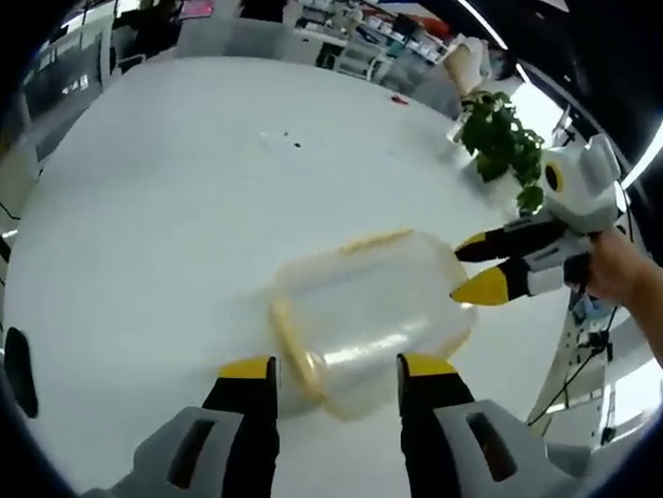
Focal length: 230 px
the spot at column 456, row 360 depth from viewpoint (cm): 23.1
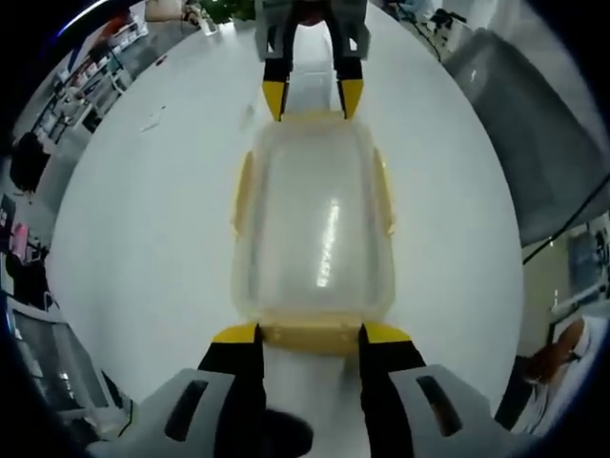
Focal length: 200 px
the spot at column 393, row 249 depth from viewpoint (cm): 16.3
